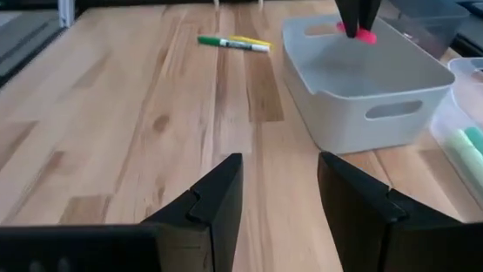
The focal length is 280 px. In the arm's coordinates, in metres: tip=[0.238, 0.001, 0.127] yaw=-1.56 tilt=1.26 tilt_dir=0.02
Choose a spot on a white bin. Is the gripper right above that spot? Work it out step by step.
White bin: pixel (368, 89)
Spot straight below the gripper: below the image
Offset right in the image ≈ 0.138 m
Offset up in the image ≈ 0.254 m
Image right, in the arm's axes = (cos(yaw), sin(yaw)) = (cos(-1.56), sin(-1.56)) = (0.011, -1.000)
Image up, in the arm's axes = (-sin(yaw), cos(yaw)) = (1.000, 0.011)
Move = offset right × image right + offset up × image up = 0.138 × (0.011, -1.000) + 0.254 × (1.000, 0.011) = (0.256, -0.135) m
New position = tip + move = (0.238, 0.001) + (0.256, -0.135) = (0.494, -0.134) m
Length of the move = √(0.256² + (-0.135)²) = 0.289 m
Lined up (within 0.02 m)? 0.289 ≥ 0.02, so no
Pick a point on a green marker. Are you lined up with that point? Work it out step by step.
Green marker: pixel (213, 41)
Spot straight below the gripper: below the image
Offset right in the image ≈ -0.095 m
Offset up in the image ≈ 0.405 m
Image right, in the arm's axes = (cos(yaw), sin(yaw)) = (cos(-1.56), sin(-1.56)) = (0.011, -1.000)
Image up, in the arm's axes = (-sin(yaw), cos(yaw)) = (1.000, 0.011)
Move = offset right × image right + offset up × image up = -0.095 × (0.011, -1.000) + 0.405 × (1.000, 0.011) = (0.404, 0.099) m
New position = tip + move = (0.238, 0.001) + (0.404, 0.099) = (0.642, 0.100) m
Length of the move = √(0.404² + 0.099²) = 0.416 m
Lined up (within 0.02 m)? 0.416 ≥ 0.02, so no
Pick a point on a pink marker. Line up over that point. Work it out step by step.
Pink marker: pixel (366, 36)
Spot straight below the gripper: below the image
Offset right in the image ≈ 0.100 m
Offset up in the image ≈ 0.203 m
Image right, in the arm's axes = (cos(yaw), sin(yaw)) = (cos(-1.56), sin(-1.56)) = (0.011, -1.000)
Image up, in the arm's axes = (-sin(yaw), cos(yaw)) = (1.000, 0.011)
Move = offset right × image right + offset up × image up = 0.100 × (0.011, -1.000) + 0.203 × (1.000, 0.011) = (0.204, -0.098) m
New position = tip + move = (0.238, 0.001) + (0.204, -0.098) = (0.442, -0.097) m
Length of the move = √(0.204² + (-0.098)²) = 0.226 m
Lined up already (within 0.02 m)? 0.226 ≥ 0.02, so no
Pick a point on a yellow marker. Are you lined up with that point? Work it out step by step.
Yellow marker: pixel (235, 37)
Spot straight below the gripper: below the image
Offset right in the image ≈ -0.057 m
Offset up in the image ≈ 0.414 m
Image right, in the arm's axes = (cos(yaw), sin(yaw)) = (cos(-1.56), sin(-1.56)) = (0.011, -1.000)
Image up, in the arm's axes = (-sin(yaw), cos(yaw)) = (1.000, 0.011)
Move = offset right × image right + offset up × image up = -0.057 × (0.011, -1.000) + 0.414 × (1.000, 0.011) = (0.413, 0.062) m
New position = tip + move = (0.238, 0.001) + (0.413, 0.062) = (0.651, 0.063) m
Length of the move = √(0.413² + 0.062²) = 0.418 m
Lined up (within 0.02 m)? 0.418 ≥ 0.02, so no
